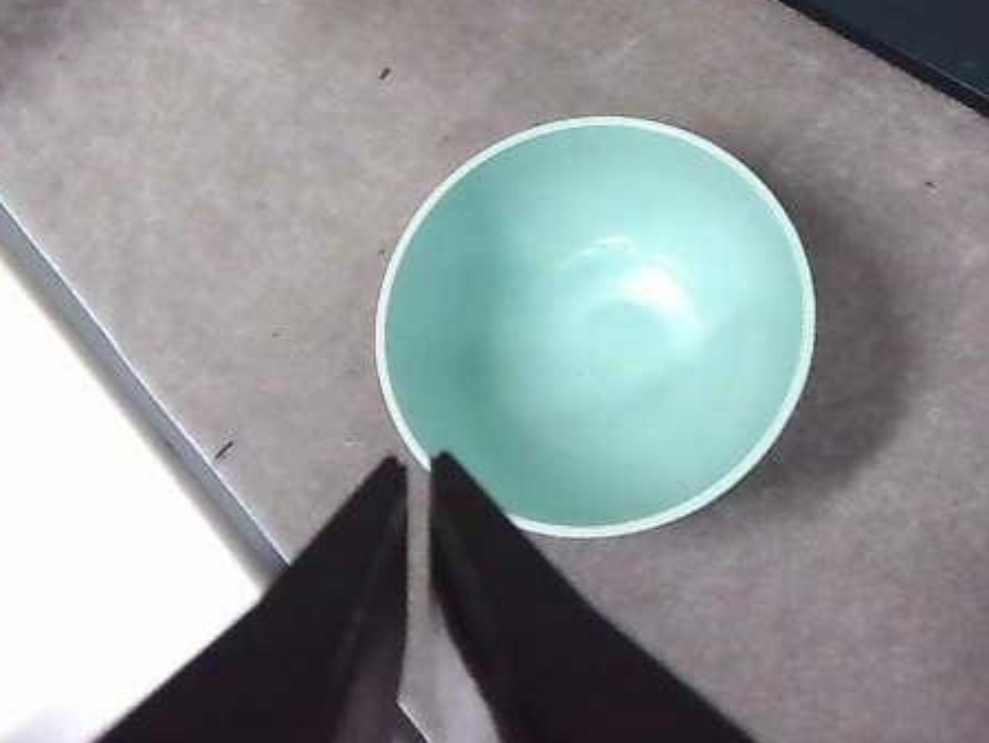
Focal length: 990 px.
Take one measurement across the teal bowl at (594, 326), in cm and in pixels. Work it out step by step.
Real span: about 11.8 cm
Opposite edges: (417, 213), (779, 434)
Span in the image = sqrt((779 - 417)^2 + (434 - 213)^2) = 424 px
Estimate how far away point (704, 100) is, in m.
0.34
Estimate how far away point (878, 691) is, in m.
0.26
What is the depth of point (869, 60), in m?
0.33
